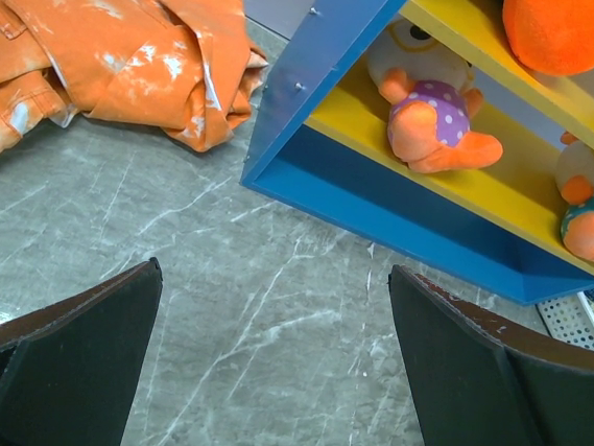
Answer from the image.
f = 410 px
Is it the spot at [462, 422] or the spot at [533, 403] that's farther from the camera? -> The spot at [462, 422]
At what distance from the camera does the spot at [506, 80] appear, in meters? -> 0.320 m
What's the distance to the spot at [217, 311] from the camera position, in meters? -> 0.407 m
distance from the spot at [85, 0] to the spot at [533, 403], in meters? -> 0.467 m
